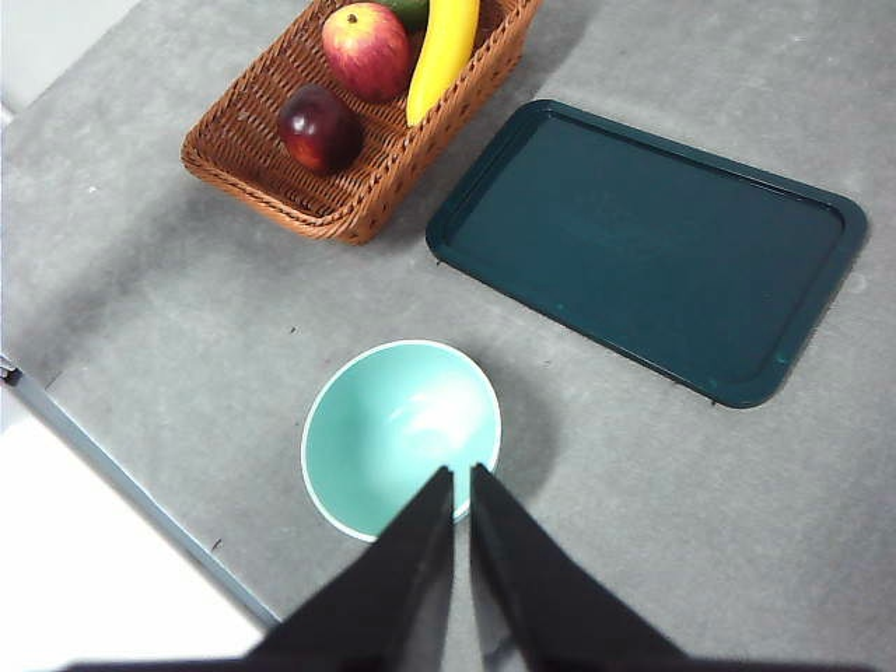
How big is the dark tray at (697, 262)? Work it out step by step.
Real span ≈ 26.7 cm
Edge pixels: (485, 151), (818, 318)
Span in pixels = √((818 − 485)² + (318 − 151)²) = 373 px
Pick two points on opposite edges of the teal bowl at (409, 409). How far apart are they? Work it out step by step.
Real span ≈ 11.9 cm
Edge pixels: (302, 462), (498, 411)
Span in pixels = √((498 − 302)² + (462 − 411)²) = 203 px
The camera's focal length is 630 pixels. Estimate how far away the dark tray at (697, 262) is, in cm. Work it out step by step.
Depth = focal length × real span / span in pixels = 630 × 26.7 / 373 = 45.1 cm
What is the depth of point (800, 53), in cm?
48.0
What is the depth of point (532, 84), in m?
0.534
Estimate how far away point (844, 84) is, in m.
0.458
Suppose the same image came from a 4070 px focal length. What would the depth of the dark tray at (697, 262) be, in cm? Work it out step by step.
Depth = focal length × real span / span in pixels = 4070 × 26.7 / 373 = 291.3 cm
